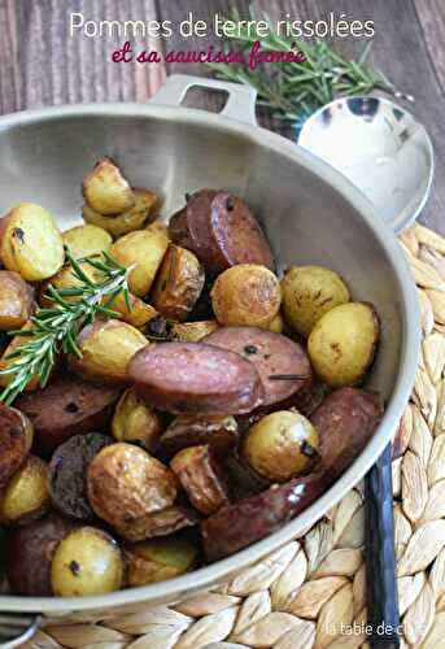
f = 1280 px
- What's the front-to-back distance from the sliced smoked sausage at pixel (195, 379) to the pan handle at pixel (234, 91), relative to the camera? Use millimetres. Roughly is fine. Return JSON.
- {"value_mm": 155}
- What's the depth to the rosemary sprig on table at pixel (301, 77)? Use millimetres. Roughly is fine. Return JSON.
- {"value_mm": 856}
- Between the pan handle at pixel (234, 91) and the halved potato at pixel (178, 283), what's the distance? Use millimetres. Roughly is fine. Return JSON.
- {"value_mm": 139}
